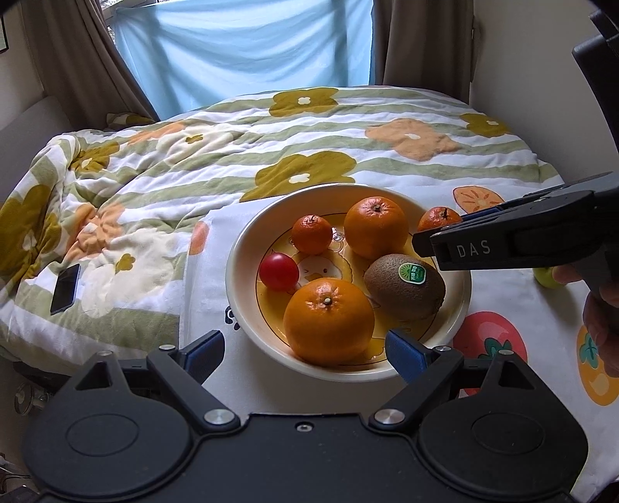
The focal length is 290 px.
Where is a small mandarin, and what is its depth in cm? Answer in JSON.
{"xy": [312, 234], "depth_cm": 24.8}
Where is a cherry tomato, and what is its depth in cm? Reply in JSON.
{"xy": [279, 272], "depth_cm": 22.8}
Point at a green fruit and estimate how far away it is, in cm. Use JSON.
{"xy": [545, 277], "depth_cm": 21.0}
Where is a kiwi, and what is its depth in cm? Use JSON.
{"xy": [404, 287], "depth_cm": 19.4}
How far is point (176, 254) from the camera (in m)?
0.546
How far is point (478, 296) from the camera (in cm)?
22.9
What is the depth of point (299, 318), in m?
0.177
